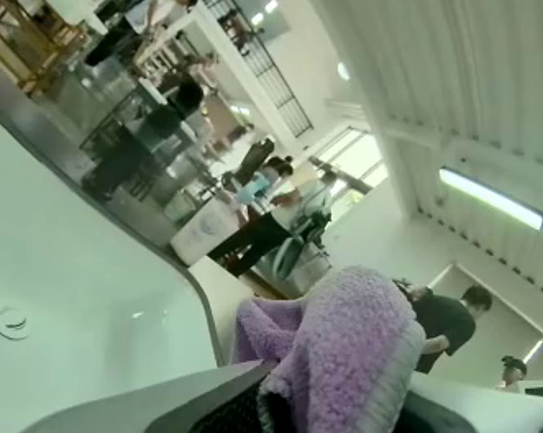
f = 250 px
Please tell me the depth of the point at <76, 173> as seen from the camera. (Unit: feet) The point at <76, 173> lies at roughly 1.0 ft from the camera.
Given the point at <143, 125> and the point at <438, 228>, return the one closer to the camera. Of the point at <143, 125> and the point at <438, 228>, the lower depth value goes to the point at <143, 125>.
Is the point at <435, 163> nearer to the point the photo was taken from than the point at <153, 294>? nope
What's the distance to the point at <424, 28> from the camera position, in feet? The point at <424, 28> sits 5.6 ft from the camera.
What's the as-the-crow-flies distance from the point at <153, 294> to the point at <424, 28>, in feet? The segment joining the point at <153, 294> and the point at <424, 28> has a length of 8.9 ft.
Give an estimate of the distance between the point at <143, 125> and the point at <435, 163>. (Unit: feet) Between the point at <143, 125> and the point at <435, 163>, the distance is 11.7 ft.
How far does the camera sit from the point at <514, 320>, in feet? The scene depth at the point at <514, 320> is 7.6 ft.
